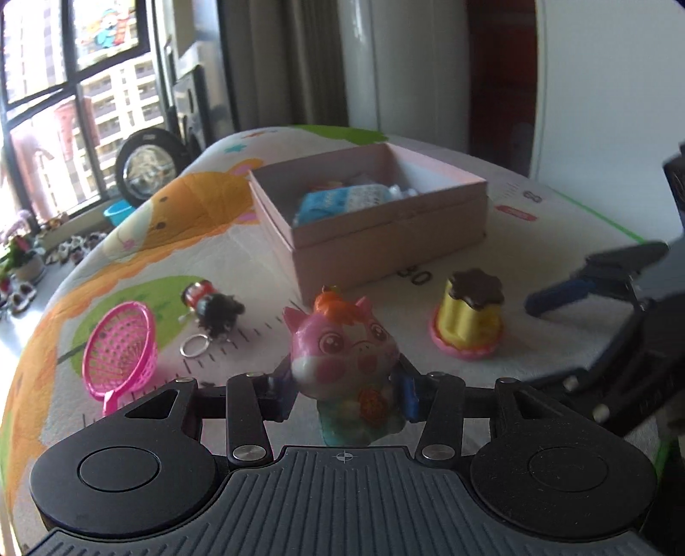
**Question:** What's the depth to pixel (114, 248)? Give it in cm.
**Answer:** 36 centimetres

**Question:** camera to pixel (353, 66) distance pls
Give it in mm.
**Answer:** 647 millimetres

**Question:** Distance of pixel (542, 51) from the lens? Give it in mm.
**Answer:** 429 millimetres

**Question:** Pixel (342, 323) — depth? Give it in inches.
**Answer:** 4 inches

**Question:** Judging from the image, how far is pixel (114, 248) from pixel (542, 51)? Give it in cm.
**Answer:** 86 centimetres

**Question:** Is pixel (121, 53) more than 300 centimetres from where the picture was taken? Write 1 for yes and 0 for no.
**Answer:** 0

